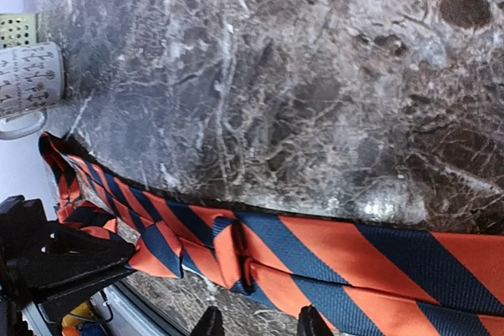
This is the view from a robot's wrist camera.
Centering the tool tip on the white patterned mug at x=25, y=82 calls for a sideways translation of 0.265 m to the left.
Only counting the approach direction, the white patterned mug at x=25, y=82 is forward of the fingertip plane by 0.194 m.
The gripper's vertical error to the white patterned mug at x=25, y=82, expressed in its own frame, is 0.079 m up.
